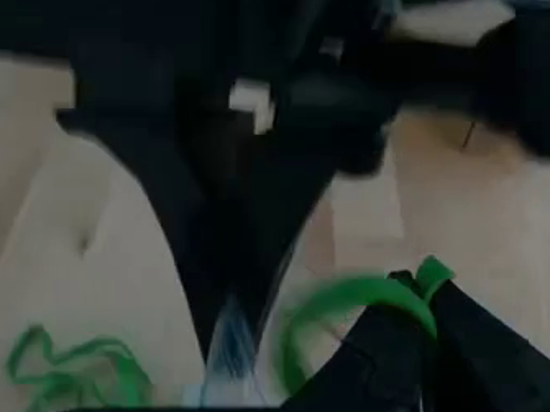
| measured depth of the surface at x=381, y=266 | 29.9 cm |
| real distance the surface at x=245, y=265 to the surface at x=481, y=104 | 6.9 cm |
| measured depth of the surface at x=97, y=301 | 27.9 cm |
